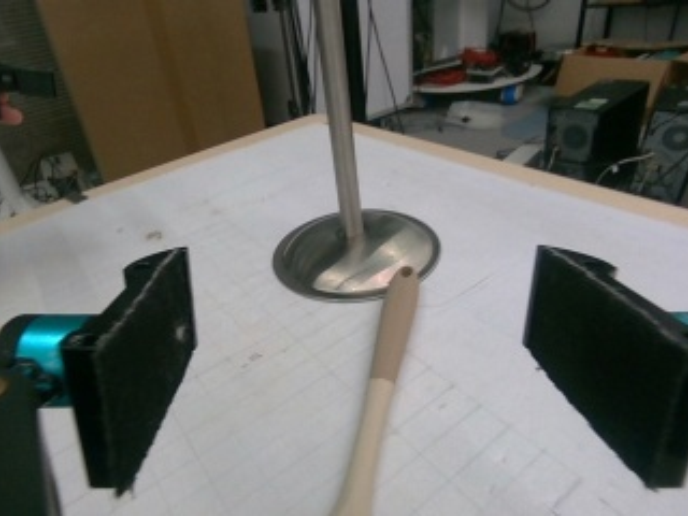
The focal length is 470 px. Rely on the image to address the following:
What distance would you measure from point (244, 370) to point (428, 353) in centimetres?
12.2

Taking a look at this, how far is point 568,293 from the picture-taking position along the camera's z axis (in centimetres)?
8.9

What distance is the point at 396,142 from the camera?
2.101 feet

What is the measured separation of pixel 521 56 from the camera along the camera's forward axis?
2959 mm

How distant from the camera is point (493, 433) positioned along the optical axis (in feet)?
0.829

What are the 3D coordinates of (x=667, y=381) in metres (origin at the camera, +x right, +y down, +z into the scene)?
(0.044, 0.017, 0.066)

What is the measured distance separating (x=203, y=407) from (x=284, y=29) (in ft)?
6.764

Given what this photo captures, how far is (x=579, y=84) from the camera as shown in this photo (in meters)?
2.387

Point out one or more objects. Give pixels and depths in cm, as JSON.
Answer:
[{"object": "stand", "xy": [345, 151], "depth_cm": 36.4}, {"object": "spatula", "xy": [383, 388], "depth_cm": 27.3}]

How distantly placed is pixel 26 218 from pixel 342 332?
1.659 ft

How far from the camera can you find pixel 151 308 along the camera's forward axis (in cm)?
8.0

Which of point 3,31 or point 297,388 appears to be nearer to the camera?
point 297,388

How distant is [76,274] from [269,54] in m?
2.224

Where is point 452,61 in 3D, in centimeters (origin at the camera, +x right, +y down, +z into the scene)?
(65.0, -118.9, 286.5)

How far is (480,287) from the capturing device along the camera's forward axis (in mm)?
358

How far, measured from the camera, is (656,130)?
150.1 centimetres

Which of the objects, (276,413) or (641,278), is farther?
(641,278)

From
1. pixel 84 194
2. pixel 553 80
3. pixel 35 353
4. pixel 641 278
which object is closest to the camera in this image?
pixel 35 353
